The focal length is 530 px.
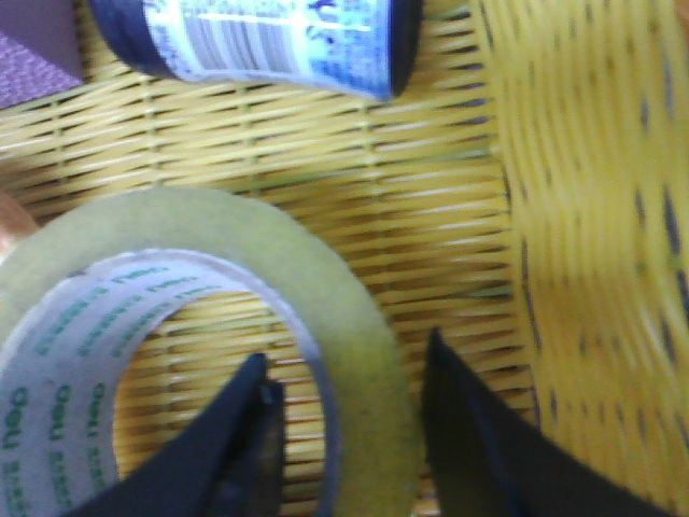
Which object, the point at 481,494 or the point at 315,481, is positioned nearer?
the point at 481,494

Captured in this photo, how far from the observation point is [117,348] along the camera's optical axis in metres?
0.154

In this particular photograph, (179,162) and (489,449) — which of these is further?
(179,162)

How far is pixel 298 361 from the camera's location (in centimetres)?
16.1

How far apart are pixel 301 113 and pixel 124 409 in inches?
4.26

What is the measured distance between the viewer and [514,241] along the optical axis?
0.148 metres

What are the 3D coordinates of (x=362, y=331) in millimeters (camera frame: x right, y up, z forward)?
(4, -17, 106)

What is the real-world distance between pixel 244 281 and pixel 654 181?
0.082 metres

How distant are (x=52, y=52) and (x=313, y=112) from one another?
0.081 meters

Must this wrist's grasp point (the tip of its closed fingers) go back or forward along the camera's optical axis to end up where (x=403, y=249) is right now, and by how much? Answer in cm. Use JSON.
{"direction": "forward", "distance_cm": 4.1}

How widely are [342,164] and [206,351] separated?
0.072 m

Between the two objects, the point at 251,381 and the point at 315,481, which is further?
the point at 315,481

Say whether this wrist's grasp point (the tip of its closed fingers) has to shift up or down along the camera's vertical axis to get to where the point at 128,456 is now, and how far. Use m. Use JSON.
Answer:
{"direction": "down", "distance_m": 0.033}

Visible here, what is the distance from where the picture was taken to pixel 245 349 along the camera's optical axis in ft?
0.539

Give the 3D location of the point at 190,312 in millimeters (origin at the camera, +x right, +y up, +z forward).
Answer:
(-48, -21, 168)

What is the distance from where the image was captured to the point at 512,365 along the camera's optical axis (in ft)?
0.482

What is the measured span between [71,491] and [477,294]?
0.120 metres

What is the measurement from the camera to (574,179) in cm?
12.2

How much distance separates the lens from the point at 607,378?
0.385 feet

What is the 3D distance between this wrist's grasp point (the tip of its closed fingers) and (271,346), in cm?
5.2

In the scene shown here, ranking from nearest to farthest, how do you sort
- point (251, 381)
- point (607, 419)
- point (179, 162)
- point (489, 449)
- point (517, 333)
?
point (489, 449) → point (251, 381) → point (607, 419) → point (517, 333) → point (179, 162)

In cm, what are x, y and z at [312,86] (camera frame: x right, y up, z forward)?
(-0.7, 4.2, 14.1)

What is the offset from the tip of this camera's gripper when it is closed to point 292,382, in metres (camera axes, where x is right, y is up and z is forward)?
(-0.018, -0.009, 0.044)

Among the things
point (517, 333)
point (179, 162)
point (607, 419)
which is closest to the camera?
point (607, 419)

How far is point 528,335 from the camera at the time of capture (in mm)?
145

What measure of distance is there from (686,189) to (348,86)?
3.04 inches

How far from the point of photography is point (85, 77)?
7.03 inches
